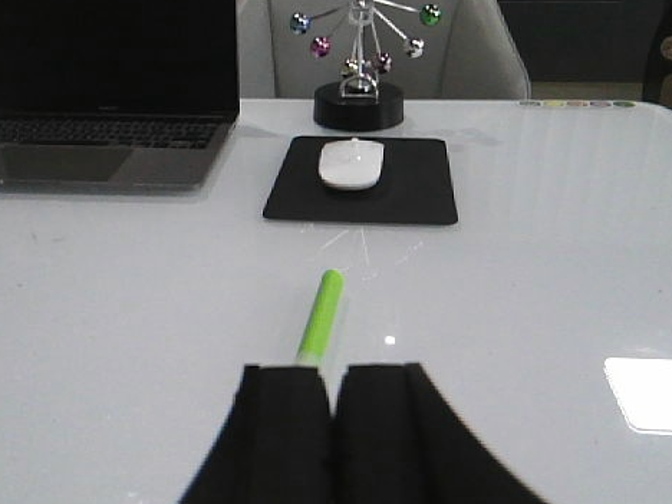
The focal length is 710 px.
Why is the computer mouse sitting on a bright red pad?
The pad under the mouse is actually black, not red.
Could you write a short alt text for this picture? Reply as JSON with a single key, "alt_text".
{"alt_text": "A glossy white desk seen from above a dark gripper, with a green stick-shaped object, a mouse on a pad, a laptop and a decoration with shiny colored balls."}
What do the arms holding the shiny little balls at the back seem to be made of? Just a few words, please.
Shiny, silvery metal
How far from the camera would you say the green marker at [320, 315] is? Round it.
About 45 cm from the camera.
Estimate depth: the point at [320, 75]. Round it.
101 cm, roughly.
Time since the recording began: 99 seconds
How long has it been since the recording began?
It has been 99 seconds since the recording began.
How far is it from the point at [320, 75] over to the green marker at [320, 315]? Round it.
It's about 64 cm.
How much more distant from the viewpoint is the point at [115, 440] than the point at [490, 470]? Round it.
It's 28 cm deeper.
